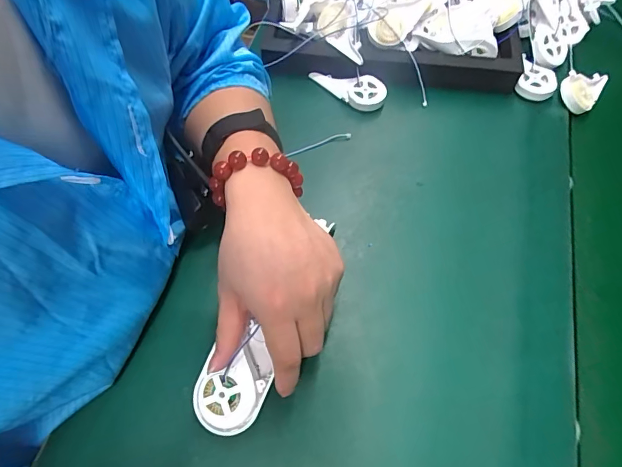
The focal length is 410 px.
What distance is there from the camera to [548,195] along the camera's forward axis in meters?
0.418

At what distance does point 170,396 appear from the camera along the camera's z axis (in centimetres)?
33.4

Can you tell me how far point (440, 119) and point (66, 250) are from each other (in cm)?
39.5

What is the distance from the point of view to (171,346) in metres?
0.355

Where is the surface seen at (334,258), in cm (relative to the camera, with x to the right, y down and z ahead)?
(1.8, 1.9, 31.2)

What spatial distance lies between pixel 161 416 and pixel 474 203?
0.354m

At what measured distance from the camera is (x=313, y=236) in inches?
12.16

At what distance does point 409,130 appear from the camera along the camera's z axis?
470 millimetres

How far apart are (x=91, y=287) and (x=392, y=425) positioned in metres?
0.249

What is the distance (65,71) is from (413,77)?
14.63 inches

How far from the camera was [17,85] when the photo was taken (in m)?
0.202

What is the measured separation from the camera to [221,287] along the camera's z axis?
30.5 centimetres

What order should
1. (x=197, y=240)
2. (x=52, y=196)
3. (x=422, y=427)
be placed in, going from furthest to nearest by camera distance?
1. (x=197, y=240)
2. (x=422, y=427)
3. (x=52, y=196)

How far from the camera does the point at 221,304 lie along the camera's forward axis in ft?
0.989

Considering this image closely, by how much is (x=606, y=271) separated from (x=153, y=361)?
0.442 m

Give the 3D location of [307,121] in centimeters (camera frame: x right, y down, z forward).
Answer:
(-0.5, -13.9, 51.6)

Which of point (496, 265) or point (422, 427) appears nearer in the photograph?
point (422, 427)

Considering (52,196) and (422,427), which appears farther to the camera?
(422,427)

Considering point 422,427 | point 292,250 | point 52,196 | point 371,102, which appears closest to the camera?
point 52,196

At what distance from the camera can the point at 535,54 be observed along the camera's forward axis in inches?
19.26

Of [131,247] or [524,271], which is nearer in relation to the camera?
[131,247]

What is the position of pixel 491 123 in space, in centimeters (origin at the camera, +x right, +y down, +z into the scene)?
(20.5, -12.5, 47.1)

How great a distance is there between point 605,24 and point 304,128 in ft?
1.372
